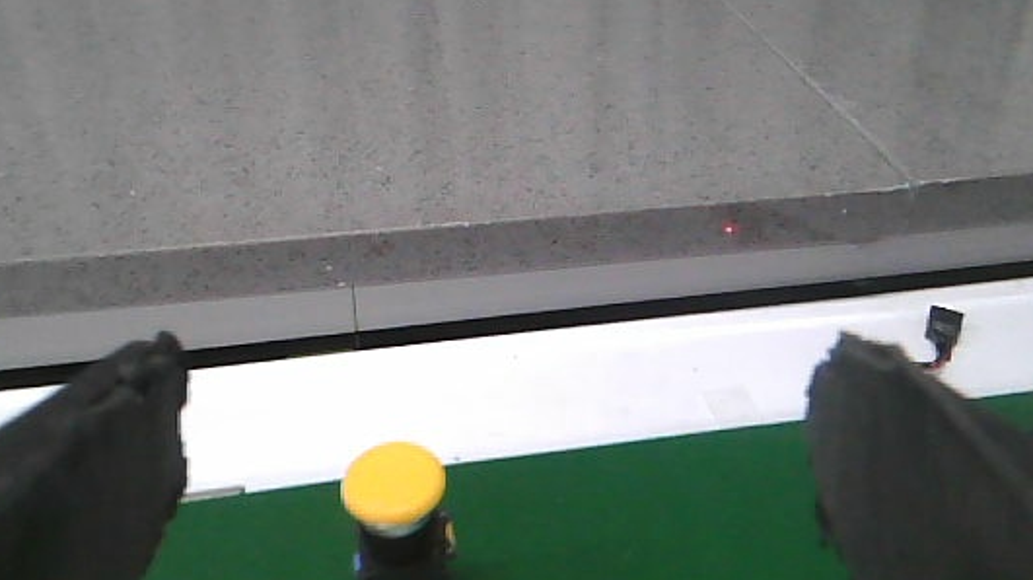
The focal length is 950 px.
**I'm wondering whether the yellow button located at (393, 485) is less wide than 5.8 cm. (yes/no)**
Yes.

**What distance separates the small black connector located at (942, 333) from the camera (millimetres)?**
640 mm.

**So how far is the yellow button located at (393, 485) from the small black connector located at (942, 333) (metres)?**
Around 0.439 m, point to point.

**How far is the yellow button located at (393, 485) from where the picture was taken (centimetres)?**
About 35.3 cm from the camera.

